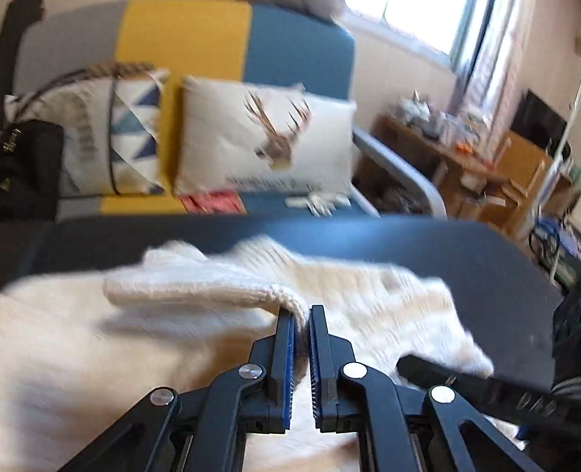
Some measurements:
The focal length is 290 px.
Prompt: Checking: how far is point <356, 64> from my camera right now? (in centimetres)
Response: ~108.7 cm

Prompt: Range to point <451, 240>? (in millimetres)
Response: ~463 mm

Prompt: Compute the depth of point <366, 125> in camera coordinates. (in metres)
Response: ~1.304 m

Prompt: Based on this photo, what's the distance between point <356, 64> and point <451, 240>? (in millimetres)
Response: ~995 mm

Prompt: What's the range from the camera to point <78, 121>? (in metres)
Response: ~0.507 m

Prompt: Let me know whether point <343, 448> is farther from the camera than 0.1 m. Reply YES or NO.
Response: YES

